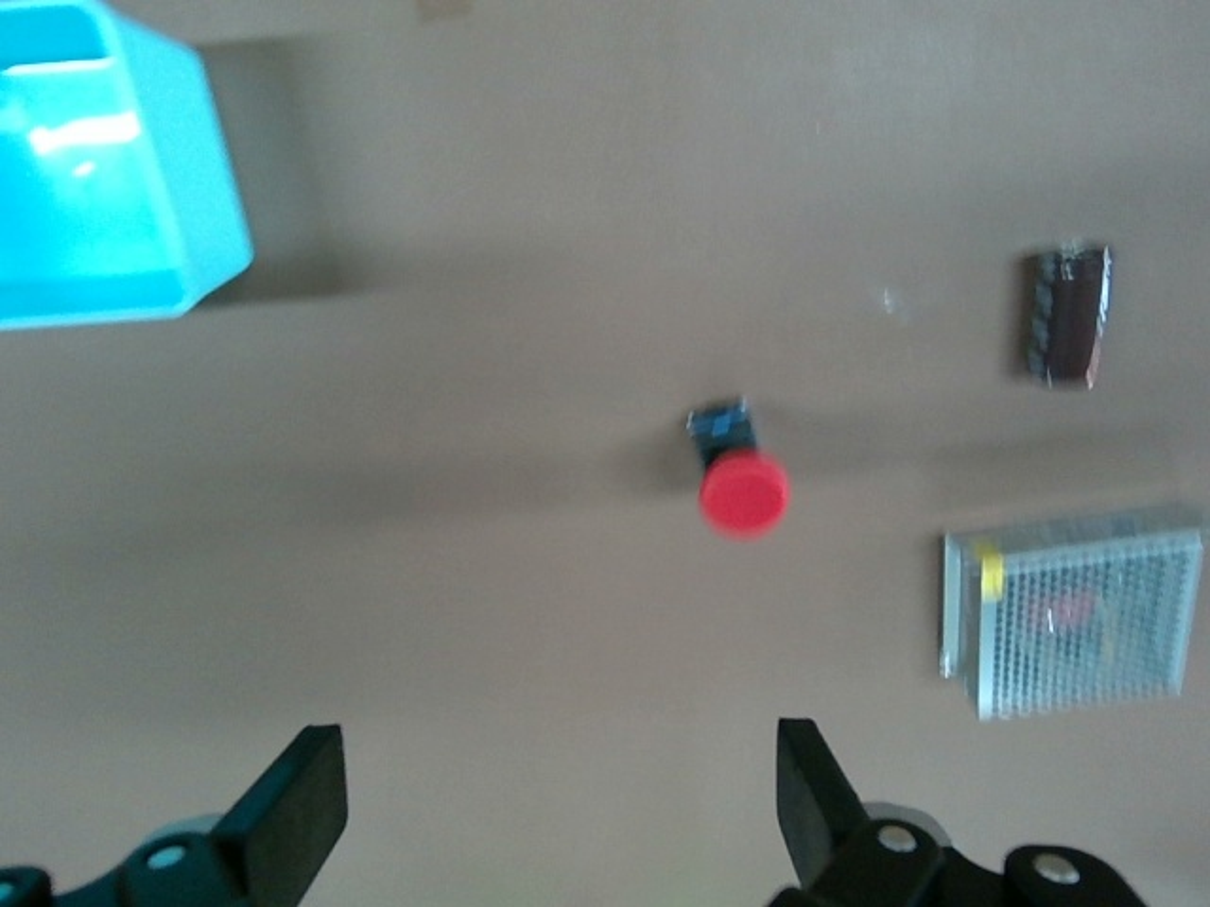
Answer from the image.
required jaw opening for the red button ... 37 mm
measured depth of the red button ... 309 mm
